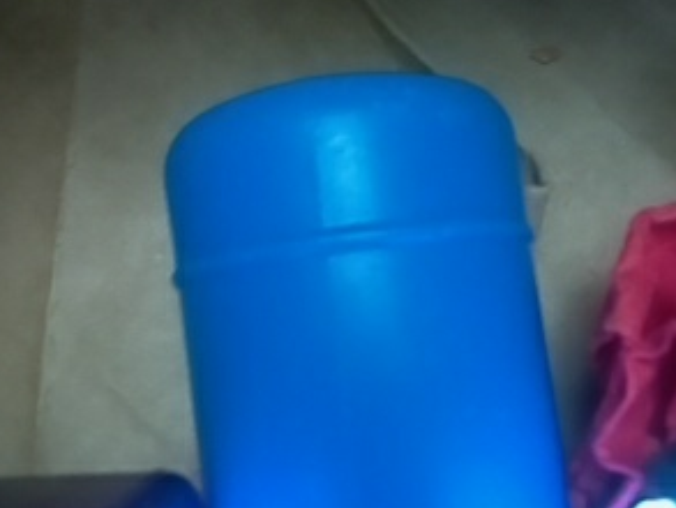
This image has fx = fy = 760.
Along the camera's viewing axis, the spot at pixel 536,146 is 3.4 in out.
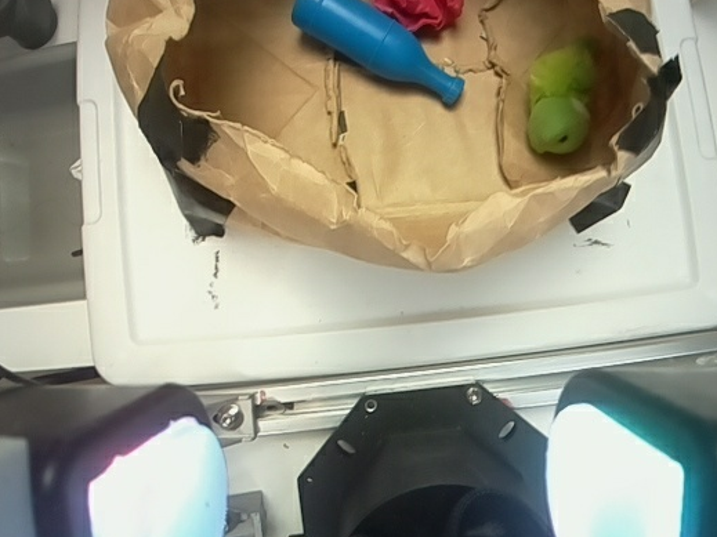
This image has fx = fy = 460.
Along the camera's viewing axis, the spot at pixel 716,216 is 10.6 in out.
